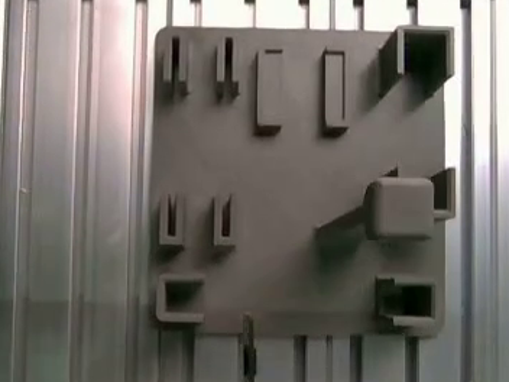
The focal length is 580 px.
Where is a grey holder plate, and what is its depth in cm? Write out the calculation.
Location: (276, 125)
Opposite edges: (151, 181), (453, 181)
Apparent size = 453 - 151 = 302 px
Physical size ≈ 20.2 cm
Distance from the camera = focal length * physical size / apparent size = 580 * 20.2 / 302 = 38.8 cm
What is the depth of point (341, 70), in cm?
39.8
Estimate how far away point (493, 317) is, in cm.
40.8
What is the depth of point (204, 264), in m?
0.40
